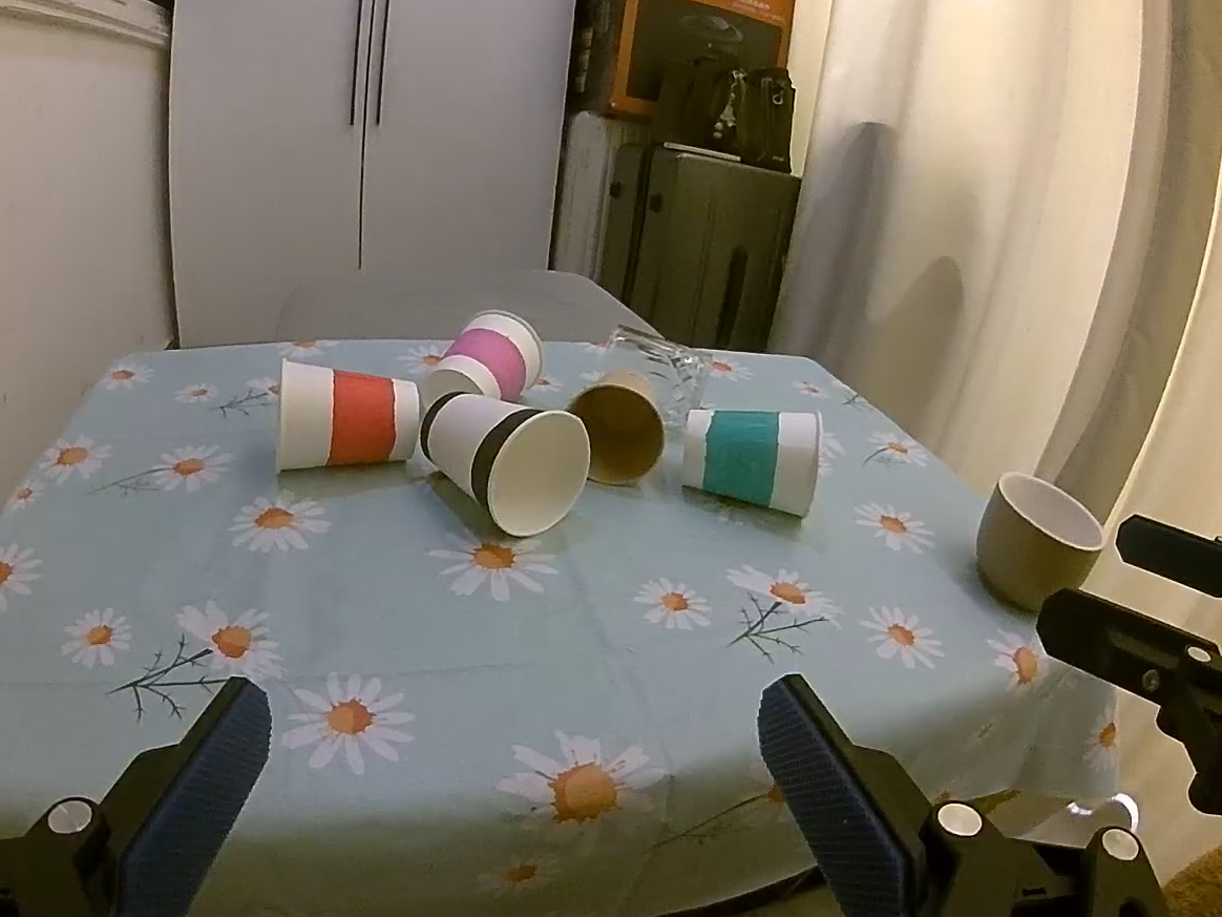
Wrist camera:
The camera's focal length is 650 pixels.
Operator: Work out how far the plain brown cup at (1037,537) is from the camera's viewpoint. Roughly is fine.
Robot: 32 cm
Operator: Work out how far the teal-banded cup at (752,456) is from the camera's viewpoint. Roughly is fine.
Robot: 40 cm
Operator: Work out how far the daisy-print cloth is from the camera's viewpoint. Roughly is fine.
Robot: 25 cm
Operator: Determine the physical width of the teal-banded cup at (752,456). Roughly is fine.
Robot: 6 cm
